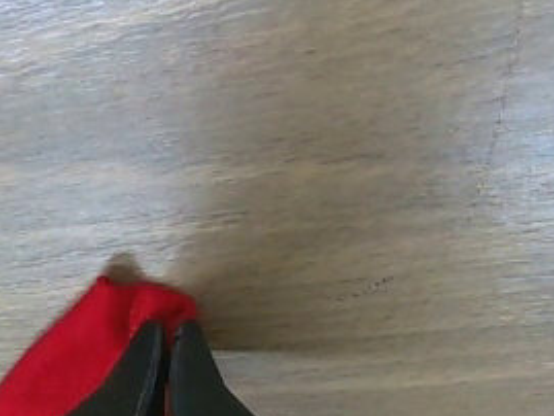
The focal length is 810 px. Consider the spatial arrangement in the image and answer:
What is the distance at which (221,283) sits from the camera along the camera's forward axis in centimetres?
14.6

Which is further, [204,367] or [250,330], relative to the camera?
[250,330]

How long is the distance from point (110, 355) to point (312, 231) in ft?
0.152

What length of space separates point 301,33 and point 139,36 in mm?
26

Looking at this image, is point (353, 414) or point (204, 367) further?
point (353, 414)

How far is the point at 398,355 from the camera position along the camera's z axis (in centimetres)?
14.8

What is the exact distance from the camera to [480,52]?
0.407 ft

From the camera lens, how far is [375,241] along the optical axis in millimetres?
139

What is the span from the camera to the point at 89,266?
0.148m

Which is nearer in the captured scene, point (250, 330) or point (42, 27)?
point (42, 27)

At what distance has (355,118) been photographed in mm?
130

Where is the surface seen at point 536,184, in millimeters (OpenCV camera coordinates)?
(41, -4, 132)

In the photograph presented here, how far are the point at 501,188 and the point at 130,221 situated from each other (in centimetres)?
6.3

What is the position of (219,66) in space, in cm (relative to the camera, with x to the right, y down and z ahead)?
(-0.9, -2.2, 12.9)

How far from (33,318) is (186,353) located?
1.76 inches

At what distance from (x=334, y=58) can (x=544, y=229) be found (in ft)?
0.145

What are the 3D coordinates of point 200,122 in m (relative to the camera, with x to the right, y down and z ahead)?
(-0.013, -0.014, 0.133)

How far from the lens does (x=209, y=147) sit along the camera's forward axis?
5.32 inches

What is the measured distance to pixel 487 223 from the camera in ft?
0.445

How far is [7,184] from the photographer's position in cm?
14.2
